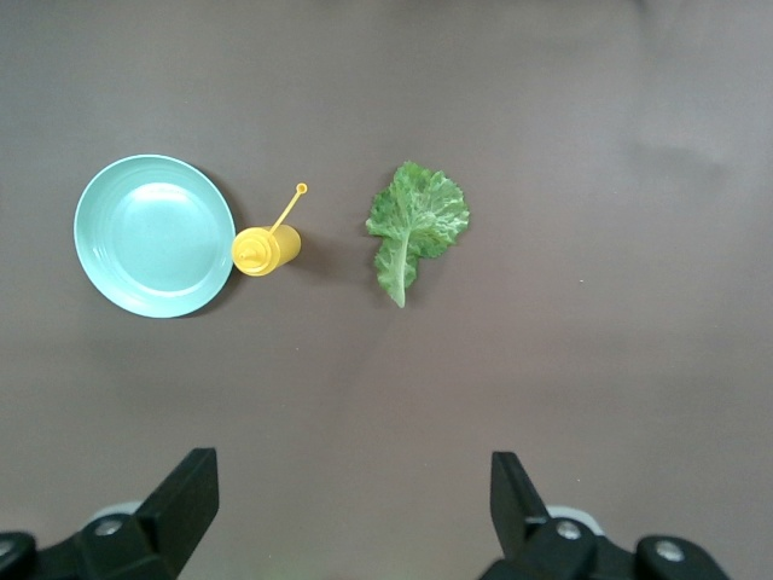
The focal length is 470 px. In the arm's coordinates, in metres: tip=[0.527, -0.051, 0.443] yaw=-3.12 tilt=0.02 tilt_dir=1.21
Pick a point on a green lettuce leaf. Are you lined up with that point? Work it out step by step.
Green lettuce leaf: at (419, 214)
Going straight down, the gripper lands at: (380, 292)
Gap right in the image ≈ 0.051 m
Gap up in the image ≈ 0.098 m
Image right, in the arm's axes = (cos(yaw), sin(yaw)) = (cos(-3.12), sin(-3.12)) = (-1.000, -0.022)
Image up, in the arm's axes = (-sin(yaw), cos(yaw)) = (0.022, -1.000)
Move = gap right × image right + gap up × image up = 0.051 × (-1.000, -0.022) + 0.098 × (0.022, -1.000) = (-0.049, -0.099) m
Target = tip + move = (0.527, -0.051) + (-0.049, -0.099) = (0.478, -0.150) m
Distance to move = √((-0.049)² + (-0.099)²) = 0.110 m
Lined up (within 0.02 m)? 0.110 ≥ 0.02, so no
